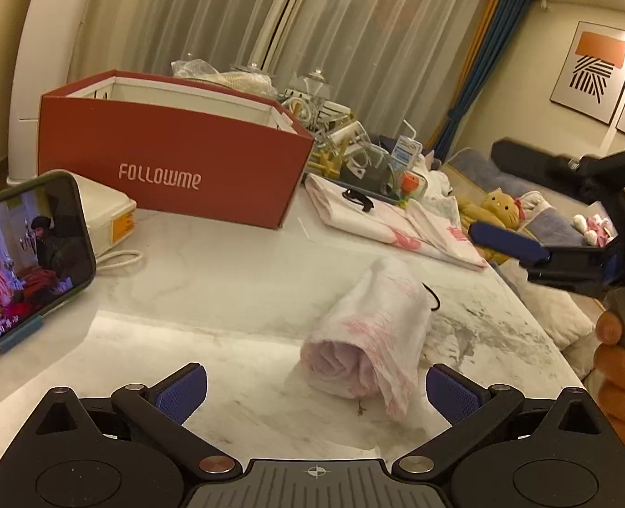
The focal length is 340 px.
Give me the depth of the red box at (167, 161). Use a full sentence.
Looking through the camera, the red box at (167, 161) is about 289 mm away.
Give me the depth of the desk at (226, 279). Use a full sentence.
Looking through the camera, the desk at (226, 279) is about 267 mm away.
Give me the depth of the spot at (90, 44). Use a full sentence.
Looking through the camera, the spot at (90, 44) is about 1507 mm away.
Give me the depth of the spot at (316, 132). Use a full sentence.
Looking through the camera, the spot at (316, 132) is about 582 mm away.
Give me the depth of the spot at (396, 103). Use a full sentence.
Looking through the camera, the spot at (396, 103) is about 2218 mm away.
